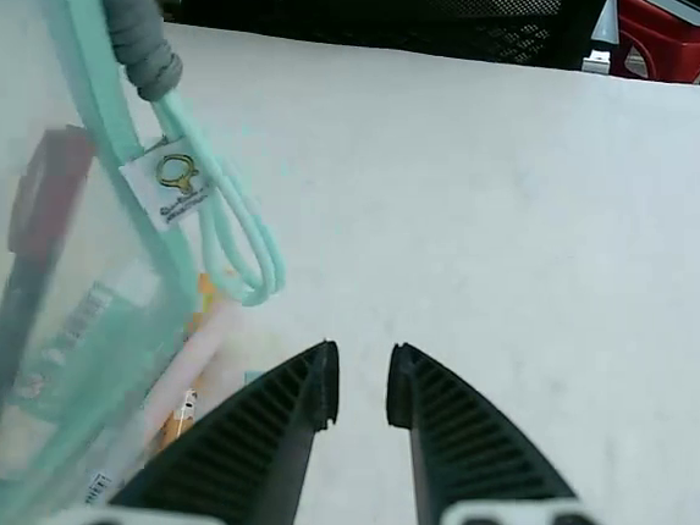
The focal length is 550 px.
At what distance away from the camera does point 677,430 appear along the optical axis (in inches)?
9.36

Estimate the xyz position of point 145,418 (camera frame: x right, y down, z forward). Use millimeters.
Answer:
(-87, 66, 237)

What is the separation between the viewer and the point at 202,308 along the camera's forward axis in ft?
0.878

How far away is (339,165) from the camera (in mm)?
340

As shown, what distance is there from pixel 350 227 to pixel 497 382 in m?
0.117

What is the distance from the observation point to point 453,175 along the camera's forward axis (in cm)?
33.7

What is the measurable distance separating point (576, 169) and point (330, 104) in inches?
6.49

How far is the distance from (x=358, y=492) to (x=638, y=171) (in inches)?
10.19

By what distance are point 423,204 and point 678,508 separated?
19.3cm

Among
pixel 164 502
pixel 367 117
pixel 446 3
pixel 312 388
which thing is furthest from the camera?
pixel 446 3

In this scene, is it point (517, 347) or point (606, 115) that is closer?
point (517, 347)

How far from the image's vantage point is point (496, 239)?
306 millimetres

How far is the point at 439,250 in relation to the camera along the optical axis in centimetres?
30.1

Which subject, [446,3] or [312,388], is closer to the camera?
[312,388]

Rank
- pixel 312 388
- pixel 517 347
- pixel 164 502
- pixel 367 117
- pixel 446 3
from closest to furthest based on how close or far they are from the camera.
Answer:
1. pixel 164 502
2. pixel 312 388
3. pixel 517 347
4. pixel 367 117
5. pixel 446 3

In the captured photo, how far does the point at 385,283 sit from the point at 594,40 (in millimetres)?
430

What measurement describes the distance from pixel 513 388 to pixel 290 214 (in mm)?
154

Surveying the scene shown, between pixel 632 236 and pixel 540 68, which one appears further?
pixel 540 68

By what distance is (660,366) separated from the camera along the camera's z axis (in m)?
0.257

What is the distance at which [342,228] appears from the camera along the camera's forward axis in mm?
310

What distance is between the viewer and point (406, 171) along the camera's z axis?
1.111ft

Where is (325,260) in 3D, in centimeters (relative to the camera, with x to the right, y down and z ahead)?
(-1.3, -0.1, 29.6)

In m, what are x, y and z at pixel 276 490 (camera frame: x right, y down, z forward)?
(-0.012, 0.038, 0.092)
